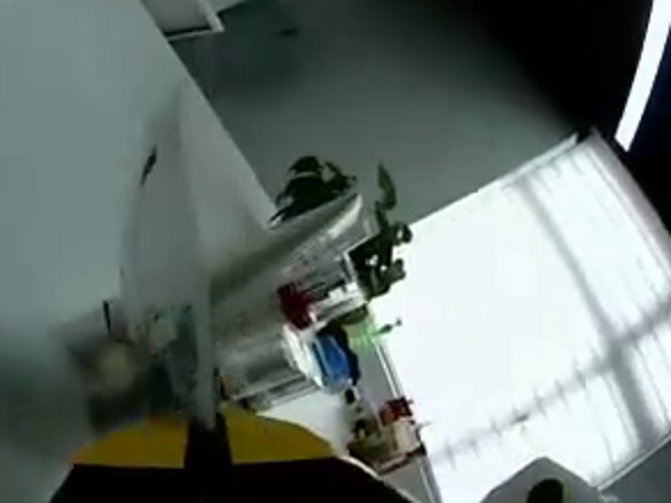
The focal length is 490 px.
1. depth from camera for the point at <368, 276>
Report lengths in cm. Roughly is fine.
104 cm
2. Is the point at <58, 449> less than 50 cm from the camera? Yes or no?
yes
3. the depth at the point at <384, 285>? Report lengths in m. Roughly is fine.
1.13 m
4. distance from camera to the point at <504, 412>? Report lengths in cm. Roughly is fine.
230 cm
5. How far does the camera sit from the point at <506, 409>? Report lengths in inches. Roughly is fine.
91 in
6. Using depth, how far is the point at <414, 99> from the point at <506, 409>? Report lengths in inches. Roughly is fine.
75 in
